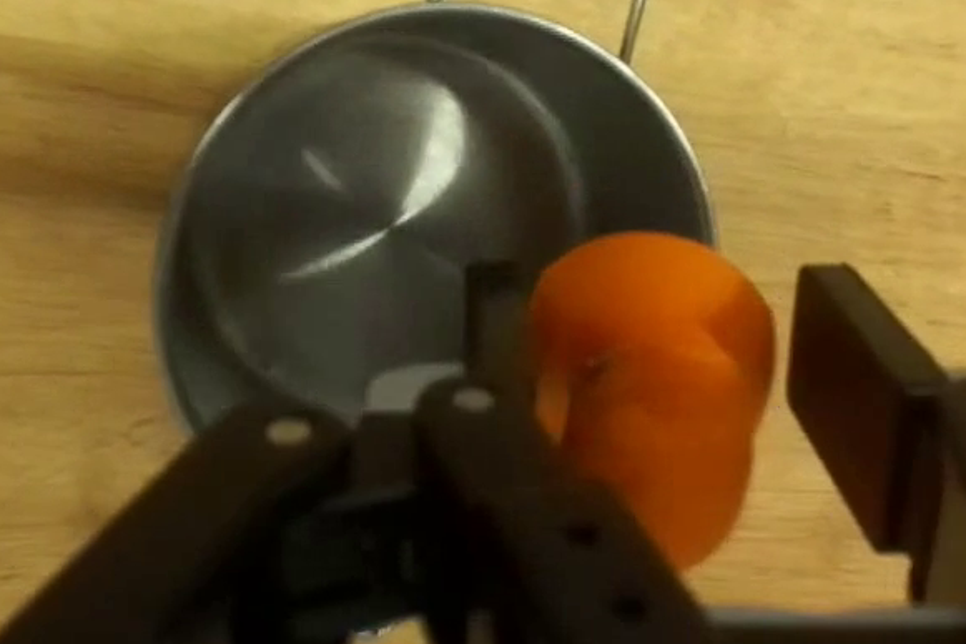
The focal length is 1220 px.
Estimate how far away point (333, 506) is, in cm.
11.4
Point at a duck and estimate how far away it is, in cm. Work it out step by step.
Location: (659, 398)
Endpoints: (553, 263), (750, 464)
Size in pixels = sqrt((750 - 553)**2 + (464 - 263)**2) = 281 px
Real size ~ 3.7 cm
Distance from the camera = focal length * real size / size in pixels = 1220 * 3.7 / 281 = 16.1 cm
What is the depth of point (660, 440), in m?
0.153
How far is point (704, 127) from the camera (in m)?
0.279
